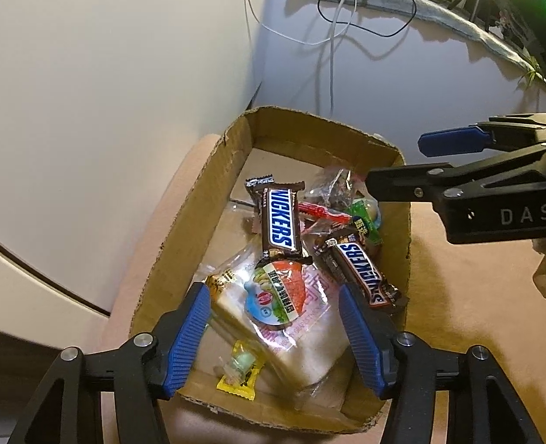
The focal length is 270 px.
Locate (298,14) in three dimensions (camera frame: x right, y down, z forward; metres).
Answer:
(0.055, -0.455, 0.457)

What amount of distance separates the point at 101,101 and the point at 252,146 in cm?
18.1

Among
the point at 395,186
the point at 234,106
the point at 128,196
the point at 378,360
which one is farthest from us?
the point at 234,106

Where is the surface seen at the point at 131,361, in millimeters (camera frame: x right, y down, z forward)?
(-41, 40, 62)

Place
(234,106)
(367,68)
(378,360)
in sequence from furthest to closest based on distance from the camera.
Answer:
1. (367,68)
2. (234,106)
3. (378,360)

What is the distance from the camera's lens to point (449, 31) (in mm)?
378

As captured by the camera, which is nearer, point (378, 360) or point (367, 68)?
point (378, 360)

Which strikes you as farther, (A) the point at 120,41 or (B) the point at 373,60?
(B) the point at 373,60

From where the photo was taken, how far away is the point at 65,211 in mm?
134

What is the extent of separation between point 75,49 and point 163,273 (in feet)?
0.514

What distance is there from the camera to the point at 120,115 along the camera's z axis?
166mm

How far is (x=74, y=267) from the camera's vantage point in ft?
0.498

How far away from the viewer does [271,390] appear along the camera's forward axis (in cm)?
17.7

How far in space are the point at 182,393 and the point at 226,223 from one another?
15.9 cm

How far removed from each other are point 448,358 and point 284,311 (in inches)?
4.26

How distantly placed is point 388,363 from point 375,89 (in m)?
0.660

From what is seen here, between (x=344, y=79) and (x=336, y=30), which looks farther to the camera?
(x=344, y=79)

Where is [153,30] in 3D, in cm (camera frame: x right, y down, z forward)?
(-9.6, -15.3, 15.9)

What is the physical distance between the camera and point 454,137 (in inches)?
5.94

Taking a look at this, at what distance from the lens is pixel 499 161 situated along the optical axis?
73 millimetres

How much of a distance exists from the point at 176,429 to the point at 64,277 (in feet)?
0.464

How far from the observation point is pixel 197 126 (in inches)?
12.74

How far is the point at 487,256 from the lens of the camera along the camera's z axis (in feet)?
0.869
